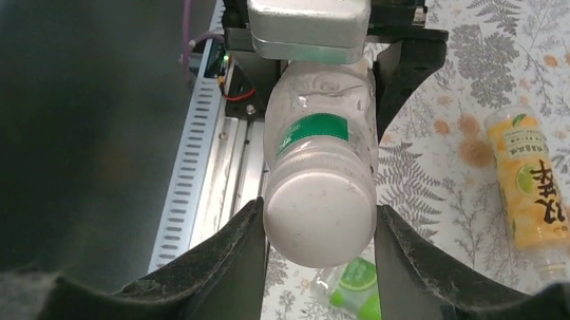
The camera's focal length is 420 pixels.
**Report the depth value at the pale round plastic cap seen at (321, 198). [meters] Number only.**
0.135

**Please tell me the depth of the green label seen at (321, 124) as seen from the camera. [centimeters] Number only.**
16.6

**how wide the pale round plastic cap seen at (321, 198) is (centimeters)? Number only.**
3.7

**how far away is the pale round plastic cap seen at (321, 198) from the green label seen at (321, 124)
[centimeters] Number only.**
4.1

